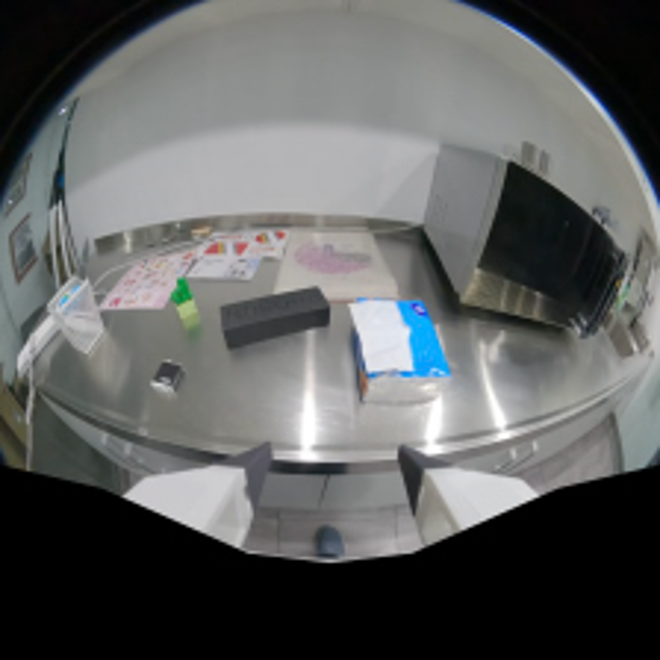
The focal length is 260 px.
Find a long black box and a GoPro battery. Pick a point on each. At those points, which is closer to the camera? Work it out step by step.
Long black box: pixel (275, 316), depth ≈ 34.8 cm
GoPro battery: pixel (166, 375), depth ≈ 28.7 cm
Comparison: 28.7 < 34.8
Closer to the camera: GoPro battery
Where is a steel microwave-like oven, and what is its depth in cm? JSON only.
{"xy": [522, 243], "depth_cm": 41.5}
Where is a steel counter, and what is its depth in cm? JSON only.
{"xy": [296, 399], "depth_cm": 29.9}
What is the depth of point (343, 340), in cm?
37.6
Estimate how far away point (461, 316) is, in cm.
43.9
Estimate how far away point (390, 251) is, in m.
0.599
